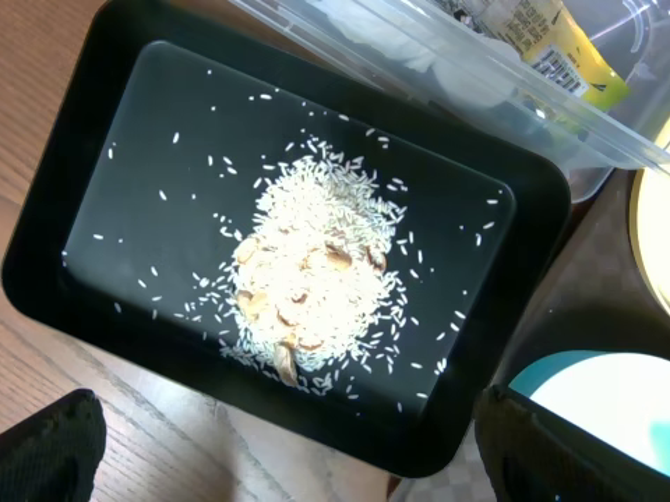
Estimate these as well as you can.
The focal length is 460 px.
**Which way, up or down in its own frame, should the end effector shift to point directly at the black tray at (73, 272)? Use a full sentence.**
In the gripper frame, the vertical direction toward the black tray at (73, 272) is down.

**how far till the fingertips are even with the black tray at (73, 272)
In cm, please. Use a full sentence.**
Ignoring sideways offset, the black tray at (73, 272) is ahead of the fingertips along the gripper's axis by 18.2 cm.

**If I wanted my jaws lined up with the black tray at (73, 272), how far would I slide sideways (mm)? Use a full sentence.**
To be in line with the black tray at (73, 272), the fingertips should slide 135 mm left.

